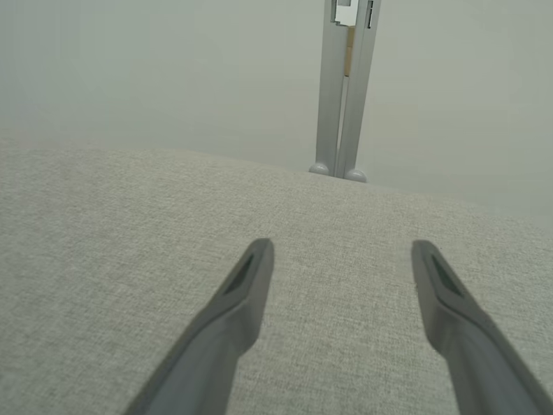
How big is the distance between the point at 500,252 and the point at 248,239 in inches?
6.94

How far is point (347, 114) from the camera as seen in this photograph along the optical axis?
0.57 metres

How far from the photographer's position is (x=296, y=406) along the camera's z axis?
136 millimetres

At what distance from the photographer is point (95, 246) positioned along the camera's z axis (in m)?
0.22

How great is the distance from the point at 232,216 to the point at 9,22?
0.75 metres

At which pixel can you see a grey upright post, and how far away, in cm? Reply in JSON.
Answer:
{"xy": [346, 74], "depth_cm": 54.0}

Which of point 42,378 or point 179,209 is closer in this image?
point 42,378

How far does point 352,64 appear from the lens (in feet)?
1.74

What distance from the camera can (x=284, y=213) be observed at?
0.845ft

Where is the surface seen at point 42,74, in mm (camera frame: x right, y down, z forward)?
(-459, -262, 751)

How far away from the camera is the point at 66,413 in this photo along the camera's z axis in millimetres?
138

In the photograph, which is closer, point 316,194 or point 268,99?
point 316,194

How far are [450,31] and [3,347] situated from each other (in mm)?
559

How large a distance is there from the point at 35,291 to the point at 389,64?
1.651ft

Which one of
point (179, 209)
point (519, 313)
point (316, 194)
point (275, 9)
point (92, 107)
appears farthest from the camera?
point (92, 107)

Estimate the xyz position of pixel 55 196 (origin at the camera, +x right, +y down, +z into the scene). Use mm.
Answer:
(-156, -8, 270)

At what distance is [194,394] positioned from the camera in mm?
64

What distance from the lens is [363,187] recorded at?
31.1 centimetres
